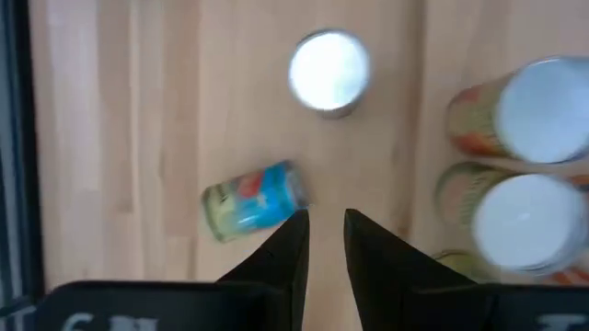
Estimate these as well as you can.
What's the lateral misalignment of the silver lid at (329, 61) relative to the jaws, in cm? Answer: 1.6 cm right, approximately.
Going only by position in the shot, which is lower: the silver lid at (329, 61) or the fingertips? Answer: In the shot, the fingertips appear lower than the silver lid at (329, 61).
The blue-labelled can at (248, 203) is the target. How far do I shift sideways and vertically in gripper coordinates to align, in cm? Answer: It's 5.9 cm left and 8.0 cm down in the gripper's frame.
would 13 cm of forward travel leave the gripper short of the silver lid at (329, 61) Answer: Yes.
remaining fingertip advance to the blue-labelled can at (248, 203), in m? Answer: 0.173 m ahead.
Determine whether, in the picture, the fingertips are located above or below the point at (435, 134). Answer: The fingertips appear below the point at (435, 134) in the picture.
